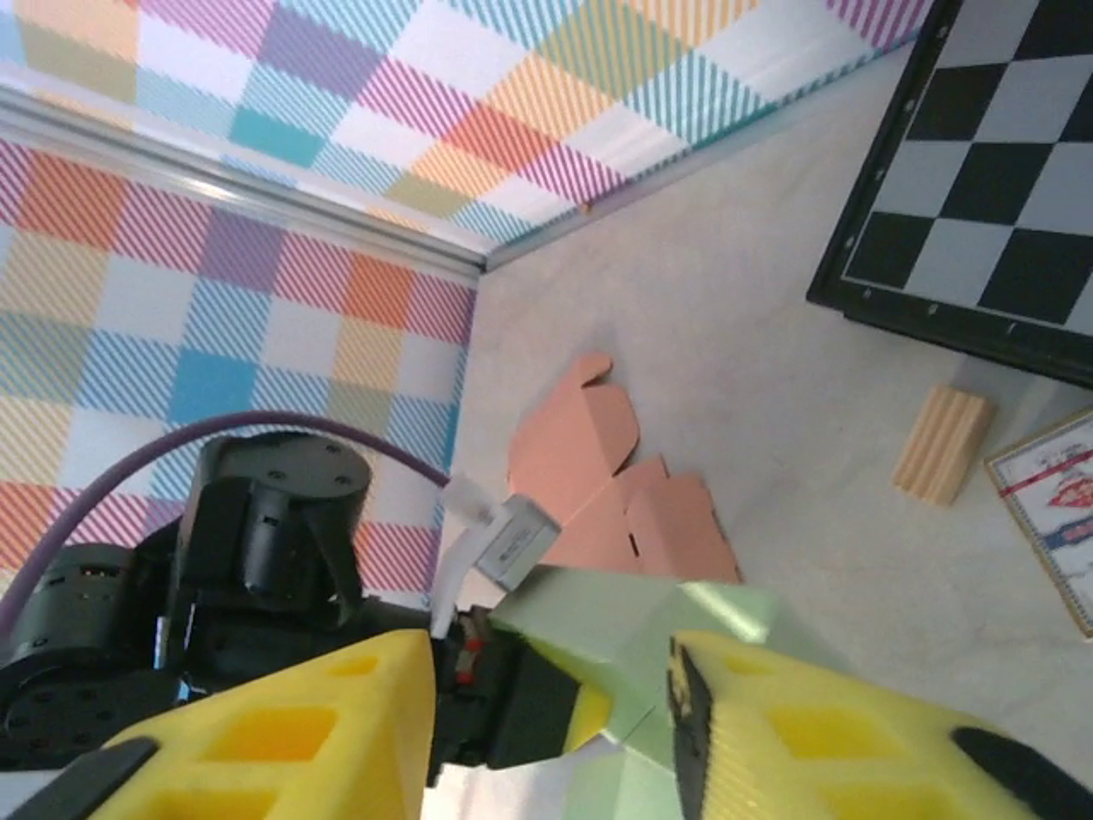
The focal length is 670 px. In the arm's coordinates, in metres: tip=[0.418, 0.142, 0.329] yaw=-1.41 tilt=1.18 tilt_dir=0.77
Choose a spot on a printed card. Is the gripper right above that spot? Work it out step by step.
Printed card: at (1059, 504)
Where the gripper would land: right of the picture
Gap right in the picture ≈ -0.024 m
Gap up in the picture ≈ 0.074 m
Picture right, in the arm's axes = (cos(yaw), sin(yaw)) = (cos(-1.41), sin(-1.41)) = (0.160, -0.987)
Picture up, in the arm's axes = (-sin(yaw), cos(yaw)) = (0.987, 0.160)
Move = gap right * picture right + gap up * picture up = -0.024 * (0.160, -0.987) + 0.074 * (0.987, 0.160) = (0.069, 0.036) m
Goal = tip + move = (0.418, 0.142) + (0.069, 0.036) = (0.487, 0.178) m
Distance to move = sqrt(0.069^2 + 0.036^2) = 0.078 m
Lined up (within 0.02 m)? 0.078 >= 0.02, so no
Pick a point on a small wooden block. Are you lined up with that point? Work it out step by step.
Small wooden block: at (940, 445)
Where the gripper would land: right of the picture
Gap right in the picture ≈ -0.068 m
Gap up in the picture ≈ 0.116 m
Picture right, in the arm's axes = (cos(yaw), sin(yaw)) = (cos(-1.41), sin(-1.41)) = (0.160, -0.987)
Picture up, in the arm's axes = (-sin(yaw), cos(yaw)) = (0.987, 0.160)
Move = gap right * picture right + gap up * picture up = -0.068 * (0.160, -0.987) + 0.116 * (0.987, 0.160) = (0.104, 0.086) m
Goal = tip + move = (0.418, 0.142) + (0.104, 0.086) = (0.522, 0.228) m
Distance to move = sqrt(0.104^2 + 0.086^2) = 0.135 m
Lined up (within 0.02 m)? 0.135 >= 0.02, so no
